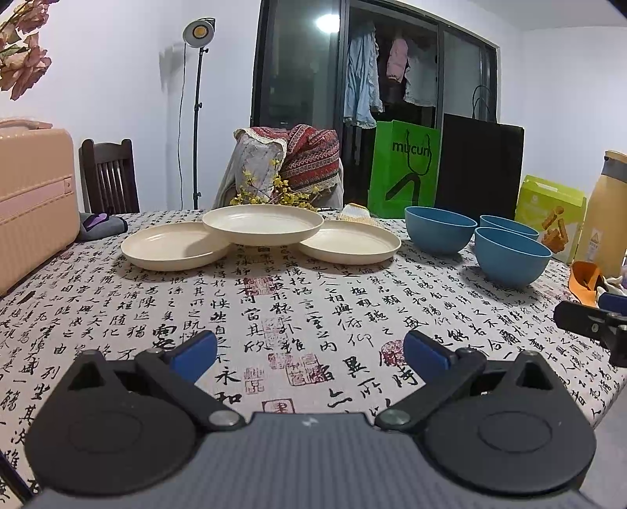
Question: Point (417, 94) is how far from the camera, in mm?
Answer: About 2717mm from the camera.

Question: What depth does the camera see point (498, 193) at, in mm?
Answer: Approximately 709mm.

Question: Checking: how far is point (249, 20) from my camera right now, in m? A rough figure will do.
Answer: Somewhere near 1.53m.

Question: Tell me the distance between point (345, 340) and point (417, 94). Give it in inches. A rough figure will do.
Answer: roughly 130in

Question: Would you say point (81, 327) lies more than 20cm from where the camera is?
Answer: Yes.

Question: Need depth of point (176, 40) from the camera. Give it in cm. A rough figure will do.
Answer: Point (176, 40) sits about 138cm away.

